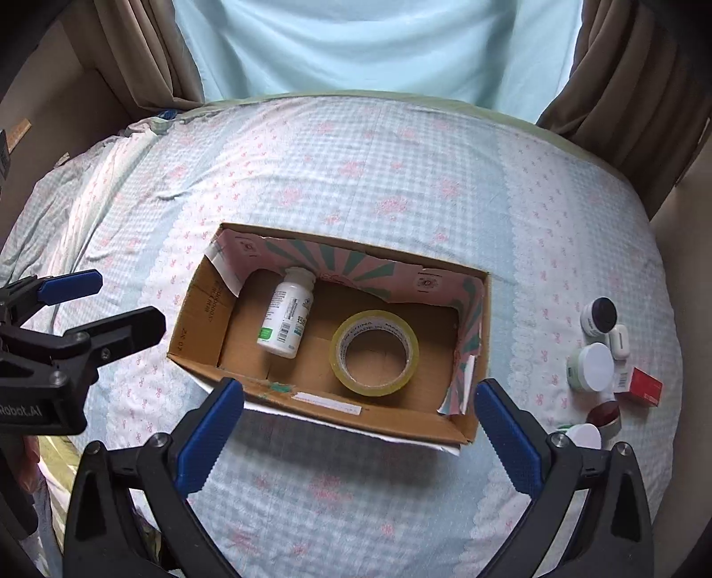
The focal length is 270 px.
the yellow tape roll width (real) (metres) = 0.09
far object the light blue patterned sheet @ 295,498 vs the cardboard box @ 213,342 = cardboard box
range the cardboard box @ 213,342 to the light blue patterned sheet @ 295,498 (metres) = 0.21
